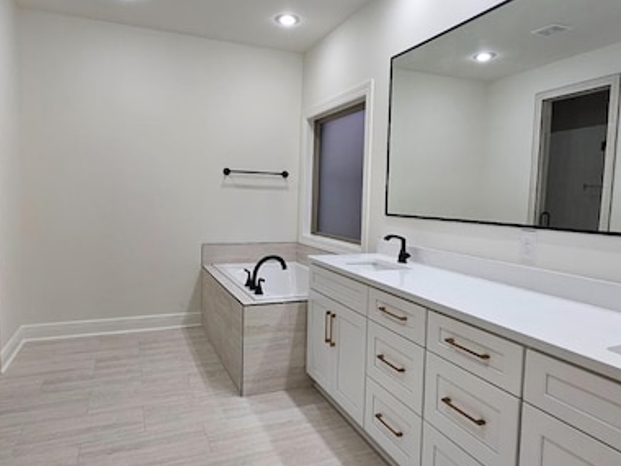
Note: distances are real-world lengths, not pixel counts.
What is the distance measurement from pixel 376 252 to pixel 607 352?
1.90m

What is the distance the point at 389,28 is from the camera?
9.15 feet

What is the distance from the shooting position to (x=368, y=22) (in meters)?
3.04

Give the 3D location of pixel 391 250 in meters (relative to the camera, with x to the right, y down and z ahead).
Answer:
(0.51, 0.11, 2.76)

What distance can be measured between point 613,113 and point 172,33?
3.33 meters

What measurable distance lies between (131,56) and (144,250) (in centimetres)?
161

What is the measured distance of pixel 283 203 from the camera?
165 inches

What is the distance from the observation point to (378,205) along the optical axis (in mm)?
2942

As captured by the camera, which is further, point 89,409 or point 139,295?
point 139,295

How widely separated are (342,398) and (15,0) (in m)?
3.54

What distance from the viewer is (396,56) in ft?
8.85

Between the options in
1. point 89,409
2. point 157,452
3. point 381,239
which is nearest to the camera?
point 157,452

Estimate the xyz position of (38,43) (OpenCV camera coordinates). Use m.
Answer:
(-2.08, -1.45, 3.35)

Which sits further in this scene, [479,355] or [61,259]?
[61,259]

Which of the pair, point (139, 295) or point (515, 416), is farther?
point (139, 295)

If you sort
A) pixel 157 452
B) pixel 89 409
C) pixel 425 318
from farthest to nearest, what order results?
pixel 89 409 → pixel 157 452 → pixel 425 318

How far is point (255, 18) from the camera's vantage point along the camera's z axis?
3367 millimetres

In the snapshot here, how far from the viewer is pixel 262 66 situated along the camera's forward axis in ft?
13.1

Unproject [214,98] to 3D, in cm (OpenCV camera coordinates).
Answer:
(-84, -118, 387)

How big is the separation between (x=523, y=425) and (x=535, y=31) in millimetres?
1587

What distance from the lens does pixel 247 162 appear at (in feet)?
13.2

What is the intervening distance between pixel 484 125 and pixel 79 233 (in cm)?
313

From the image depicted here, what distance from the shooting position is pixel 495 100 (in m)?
2.10
